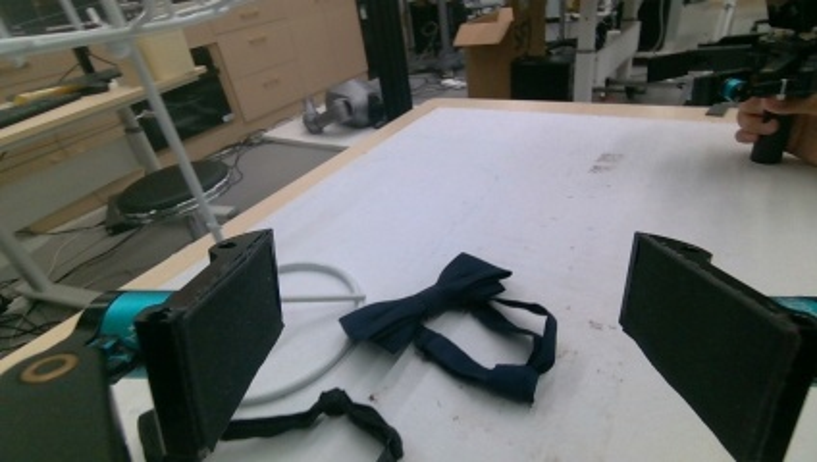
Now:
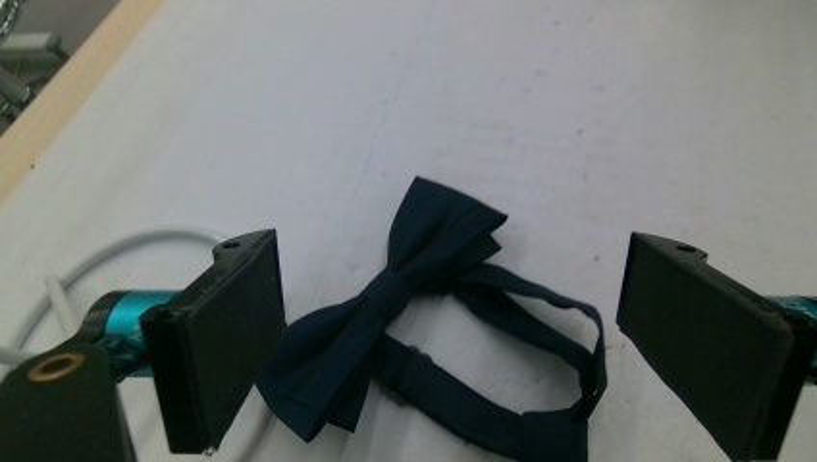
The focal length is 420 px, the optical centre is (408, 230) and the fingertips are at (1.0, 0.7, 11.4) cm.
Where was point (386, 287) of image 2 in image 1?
[430, 292]
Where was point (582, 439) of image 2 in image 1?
[531, 381]
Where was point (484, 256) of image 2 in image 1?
[493, 292]
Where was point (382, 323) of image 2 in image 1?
[421, 309]
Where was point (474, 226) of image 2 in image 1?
[489, 273]
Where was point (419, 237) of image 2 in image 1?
[456, 275]
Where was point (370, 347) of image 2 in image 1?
[409, 316]
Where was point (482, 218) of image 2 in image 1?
[495, 271]
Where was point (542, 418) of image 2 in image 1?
[506, 368]
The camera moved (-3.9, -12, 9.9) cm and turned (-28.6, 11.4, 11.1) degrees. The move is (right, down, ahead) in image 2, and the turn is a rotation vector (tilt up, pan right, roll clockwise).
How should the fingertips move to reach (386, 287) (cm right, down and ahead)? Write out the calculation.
Same point in image 1: (430, 292)
Lens distortion: small
Corrected for the turn = (430, 292) rotated by (28.6, -11.4, -11.1) degrees = (334, 79)
Shift in y = 79 - 287 = -208 px
Pixels from centre = 79 - 230 = -151 px
Depth = (focal length * move down - pixels from centre * move ahead) / shift = (420 * (-12) - (-151) * 9.9) / (-208) = (-5040 - (-1494.9)) / (-208) = -3545.1 / (-208) = 17.0 cm
Right of the camera = (x - centre x) * depth / focal length = (386 - 408) * 17.0 / 420 = -0.9 cm
Down from the camera = (y - centre y) * depth / focal length = (287 - 230) * 17.0 / 420 = 2.3 cm
Offset = (right, down, depth) - fingertips = (-0.9, 2.3, 17.0) - (1.0, 0.7, 11.4) = (-1.9, 1.6, 5.6) cm
Would the fingertips close on that exact spot? no
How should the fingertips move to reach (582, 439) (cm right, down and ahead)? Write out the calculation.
Same point in image 1: (531, 381)
Lens distortion: small
Corrected for the turn = (531, 381) rotated by (28.6, -11.4, -11.1) degrees = (445, 147)
Shift in y = 147 - 439 = -292 px
Pixels from centre = 147 - 230 = -83 px
Depth = (focal length * move down - pixels from centre * move ahead) / shift = (420 * (-12) - (-83) * 9.9) / (-292) = (-5040 - (-821.7)) / (-292) = -4218.3 / (-292) = 14.4 cm
Right of the camera = (x - centre x) * depth / focal length = (582 - 408) * 14.4 / 420 = 6.0 cm
Down from the camera = (y - centre y) * depth / focal length = (439 - 230) * 14.4 / 420 = 7.2 cm
Offset = (right, down, depth) - fingertips = (6.0, 7.2, 14.4) - (1.0, 0.7, 11.4) = (5.0, 6.5, 3.0) cm
Would the fingertips close on that exact spot? no
